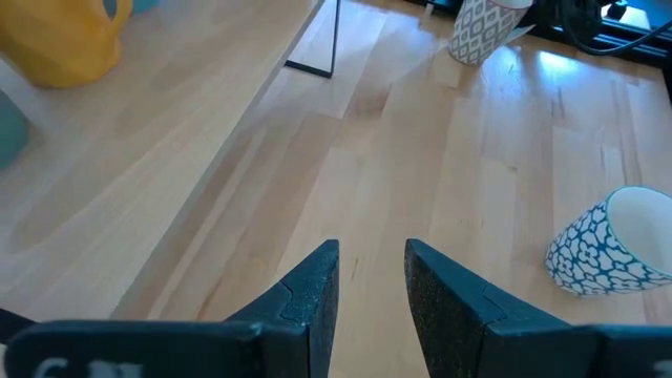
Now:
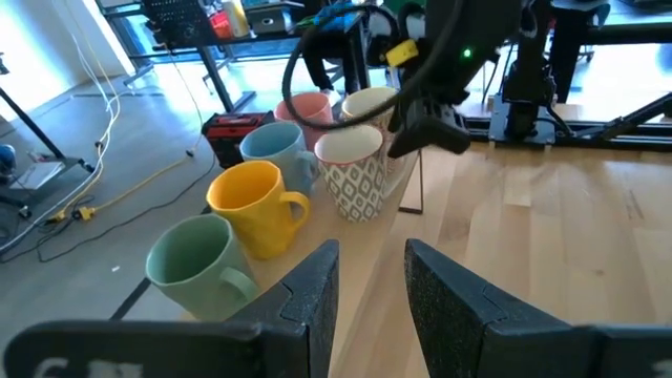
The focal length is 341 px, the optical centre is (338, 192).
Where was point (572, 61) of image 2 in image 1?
out of view
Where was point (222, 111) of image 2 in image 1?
out of view
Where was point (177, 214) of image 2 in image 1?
hidden
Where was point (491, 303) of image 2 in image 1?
on the gripper
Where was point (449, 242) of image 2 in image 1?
[358, 116]
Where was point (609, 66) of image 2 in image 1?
out of view
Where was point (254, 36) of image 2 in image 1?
out of view
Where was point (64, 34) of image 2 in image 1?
out of view
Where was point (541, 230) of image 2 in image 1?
[463, 116]
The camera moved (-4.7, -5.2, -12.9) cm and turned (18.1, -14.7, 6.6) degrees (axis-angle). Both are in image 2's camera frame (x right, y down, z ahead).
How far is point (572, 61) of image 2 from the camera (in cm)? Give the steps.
Match in image 1: out of view, so can't triangulate
Estimated depth ≈ 100.9 cm
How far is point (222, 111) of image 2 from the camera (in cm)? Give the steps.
Match in image 1: out of view, so can't triangulate
Estimated depth ≈ 329.7 cm
